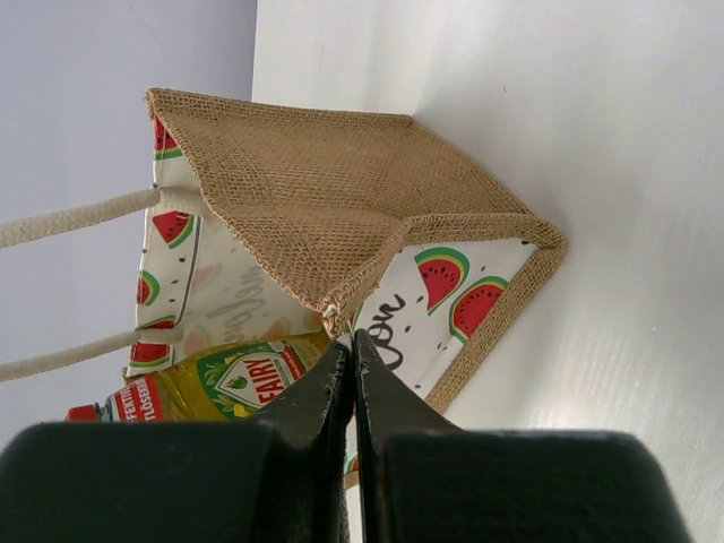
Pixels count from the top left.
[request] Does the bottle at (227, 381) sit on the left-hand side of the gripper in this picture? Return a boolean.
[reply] true
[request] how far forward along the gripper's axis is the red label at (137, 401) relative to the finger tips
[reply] 2.4 centimeters
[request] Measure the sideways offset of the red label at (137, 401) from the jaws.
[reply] 12.1 centimeters left
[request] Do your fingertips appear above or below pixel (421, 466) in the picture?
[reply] above
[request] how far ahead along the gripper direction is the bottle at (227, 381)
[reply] 4.9 centimeters
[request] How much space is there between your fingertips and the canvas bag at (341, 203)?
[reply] 5.7 centimeters
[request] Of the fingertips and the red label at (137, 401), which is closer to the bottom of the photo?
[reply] the red label at (137, 401)
